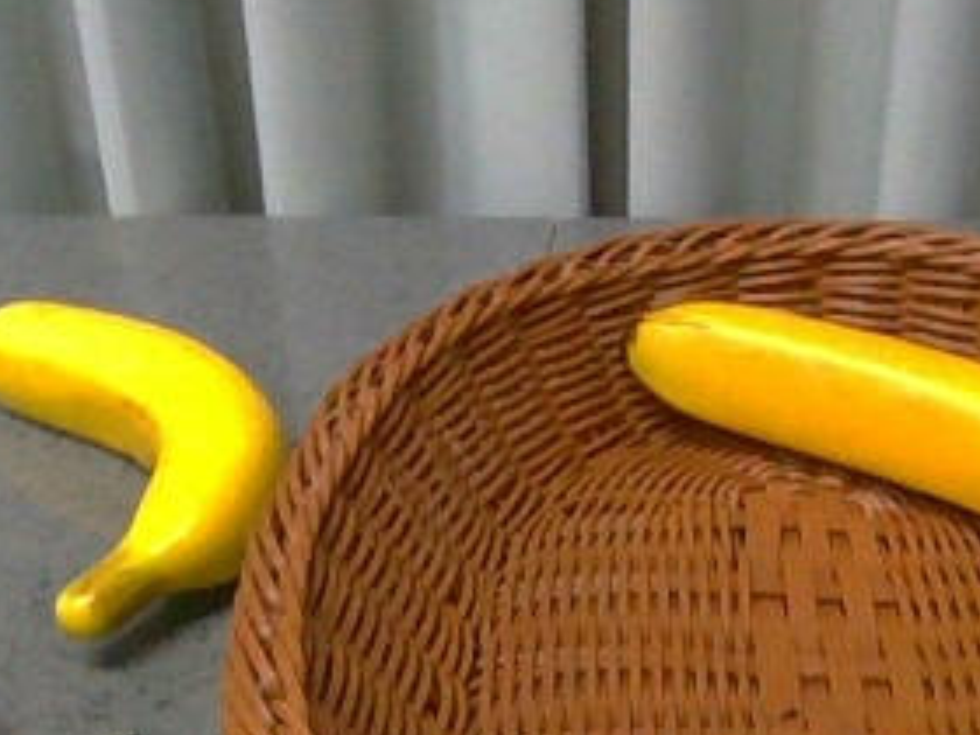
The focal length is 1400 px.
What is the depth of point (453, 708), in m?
0.32
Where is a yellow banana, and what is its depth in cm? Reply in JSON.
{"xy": [971, 432], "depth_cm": 37.5}
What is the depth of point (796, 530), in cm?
39.3
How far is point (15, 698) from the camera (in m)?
0.35
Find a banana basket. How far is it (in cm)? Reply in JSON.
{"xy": [635, 712], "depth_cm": 32.8}
